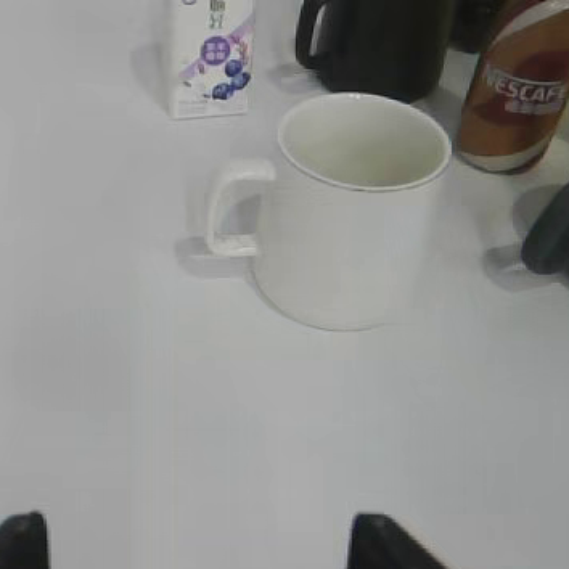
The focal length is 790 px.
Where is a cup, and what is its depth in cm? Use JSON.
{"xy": [341, 241], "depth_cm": 37.0}
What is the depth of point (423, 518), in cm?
33.3
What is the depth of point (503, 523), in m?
0.332
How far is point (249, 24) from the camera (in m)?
0.497
